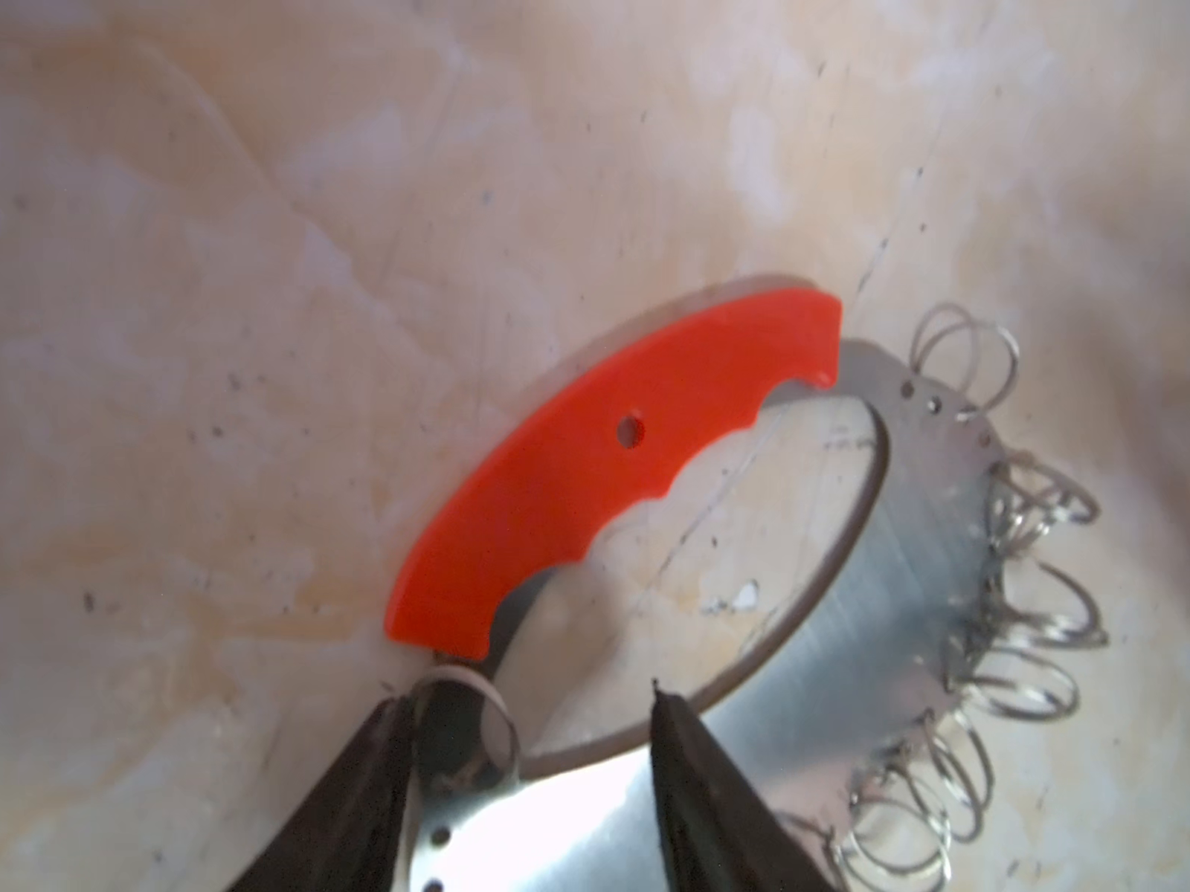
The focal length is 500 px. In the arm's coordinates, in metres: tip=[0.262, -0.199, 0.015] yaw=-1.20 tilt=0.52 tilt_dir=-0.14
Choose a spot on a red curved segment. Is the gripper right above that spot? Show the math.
Red curved segment: at (605, 444)
Where the gripper would land: (510, 700)
Error right in the image ≈ 0.020 m
Error up in the image ≈ 0.050 m
Image right, in the arm's axes = (cos(yaw), sin(yaw)) = (cos(-1.20), sin(-1.20)) = (0.362, -0.932)
Image up, in the arm's axes = (-sin(yaw), cos(yaw)) = (0.932, 0.362)
Move = error right × image right + error up × image up = 0.020 × (0.362, -0.932) + 0.050 × (0.932, 0.362) = (0.054, -0.001) m
Goal = tip + move = (0.262, -0.199) + (0.054, -0.001) = (0.316, -0.200) m
Distance to move = √(0.054² + (-0.001)²) = 0.054 m
Lined up (within 0.02 m)? 0.054 ≥ 0.02, so no
